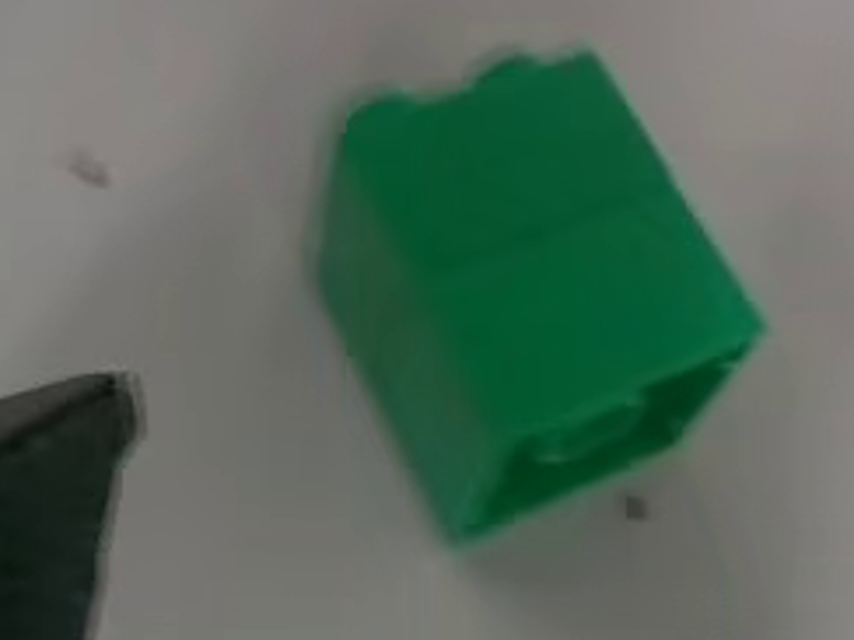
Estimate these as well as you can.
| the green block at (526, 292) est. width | 42 mm |
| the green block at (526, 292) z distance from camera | 136 mm |
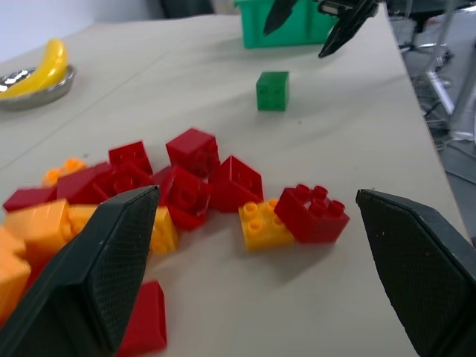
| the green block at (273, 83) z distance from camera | 319 mm |
